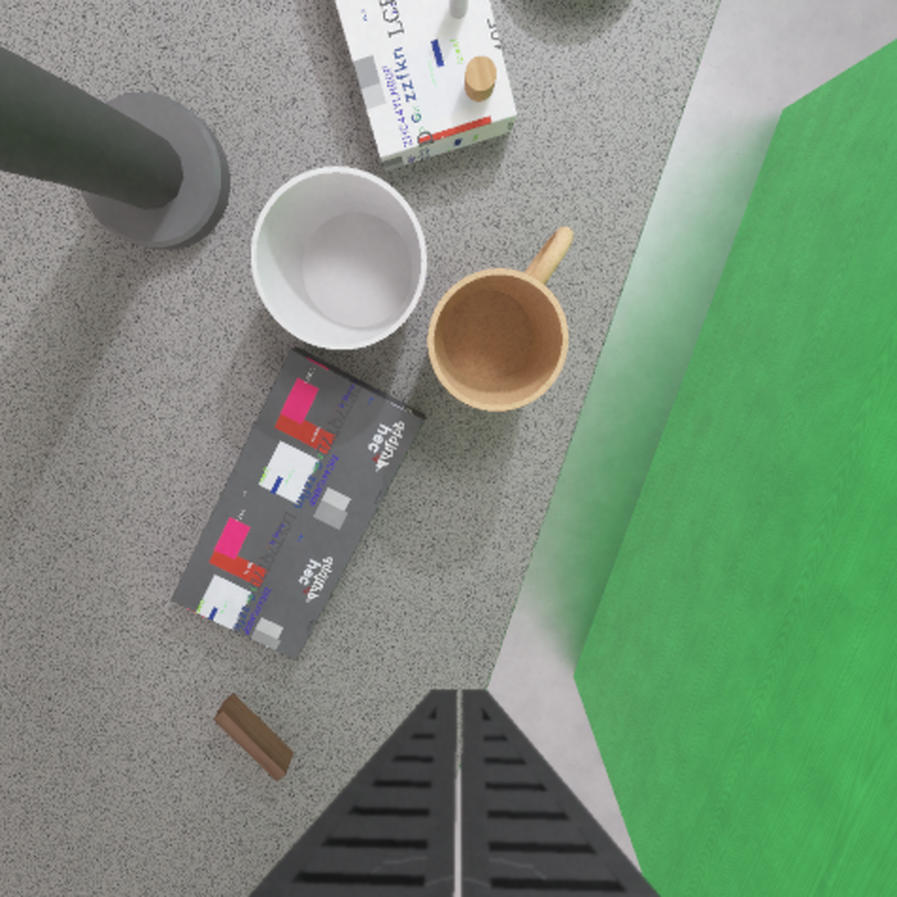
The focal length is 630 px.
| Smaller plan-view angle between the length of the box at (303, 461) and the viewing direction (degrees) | 29° |
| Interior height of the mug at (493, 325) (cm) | 8.6 cm |
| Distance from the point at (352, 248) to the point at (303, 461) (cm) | 14.4 cm |
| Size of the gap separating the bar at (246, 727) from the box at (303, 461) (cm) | 6.2 cm |
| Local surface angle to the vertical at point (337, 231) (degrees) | 90° |
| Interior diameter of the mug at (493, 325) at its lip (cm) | 6.9 cm |
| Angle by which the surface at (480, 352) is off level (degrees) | 0° |
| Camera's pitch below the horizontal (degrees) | 78° |
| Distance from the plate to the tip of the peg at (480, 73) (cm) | 1.8 cm |
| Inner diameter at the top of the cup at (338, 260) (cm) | 9.1 cm |
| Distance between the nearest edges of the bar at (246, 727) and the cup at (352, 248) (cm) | 28.3 cm |
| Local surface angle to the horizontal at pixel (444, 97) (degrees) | 0° |
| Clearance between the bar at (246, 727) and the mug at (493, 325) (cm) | 29.4 cm |
